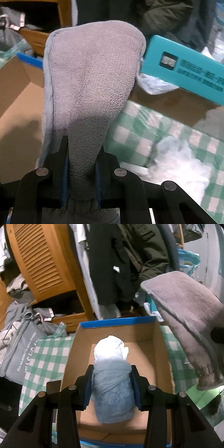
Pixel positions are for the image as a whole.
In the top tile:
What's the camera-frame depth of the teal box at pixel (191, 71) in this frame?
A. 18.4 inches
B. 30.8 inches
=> A
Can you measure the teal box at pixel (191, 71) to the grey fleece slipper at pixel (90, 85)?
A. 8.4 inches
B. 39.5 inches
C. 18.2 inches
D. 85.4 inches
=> C
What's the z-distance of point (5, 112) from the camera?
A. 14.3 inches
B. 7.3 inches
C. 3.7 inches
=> A
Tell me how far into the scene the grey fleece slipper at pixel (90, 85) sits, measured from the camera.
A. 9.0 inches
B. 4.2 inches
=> B
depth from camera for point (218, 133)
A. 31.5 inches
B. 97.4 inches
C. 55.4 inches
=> A
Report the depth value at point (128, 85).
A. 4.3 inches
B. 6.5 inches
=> A
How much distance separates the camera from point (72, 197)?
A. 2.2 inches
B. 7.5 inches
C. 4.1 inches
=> C
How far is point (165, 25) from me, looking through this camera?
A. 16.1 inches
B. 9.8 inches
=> A
